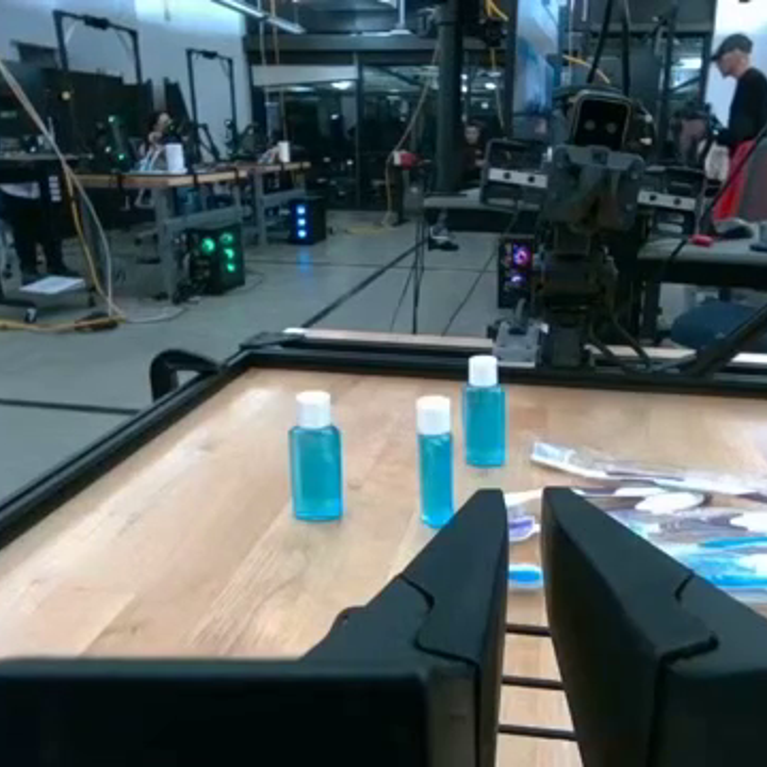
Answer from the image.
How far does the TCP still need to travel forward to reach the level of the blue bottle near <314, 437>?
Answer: 32.8 centimeters
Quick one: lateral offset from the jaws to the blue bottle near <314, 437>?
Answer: 10.6 centimeters left
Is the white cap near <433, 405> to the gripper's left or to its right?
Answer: left
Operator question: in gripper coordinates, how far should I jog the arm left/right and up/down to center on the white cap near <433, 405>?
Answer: 2.5 centimeters left; 10.9 centimeters down
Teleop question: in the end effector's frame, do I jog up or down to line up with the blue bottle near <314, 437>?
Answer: down
